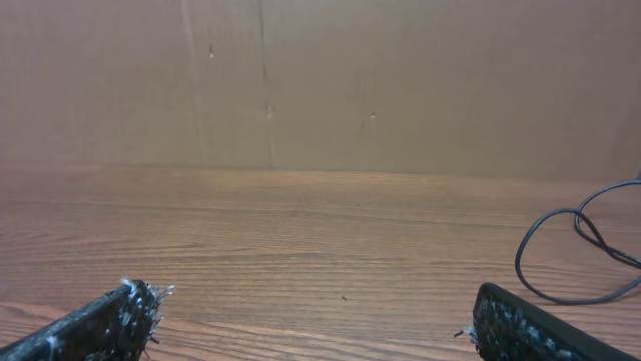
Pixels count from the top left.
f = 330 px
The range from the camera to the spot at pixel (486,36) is 50.7 centimetres.
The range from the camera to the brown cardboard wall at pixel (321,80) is 57.4 centimetres.
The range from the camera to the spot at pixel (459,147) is 58.7 centimetres.
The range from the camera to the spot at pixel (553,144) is 56.0 centimetres.
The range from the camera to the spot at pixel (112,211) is 52.1 centimetres.
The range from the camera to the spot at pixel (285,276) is 37.2 centimetres.
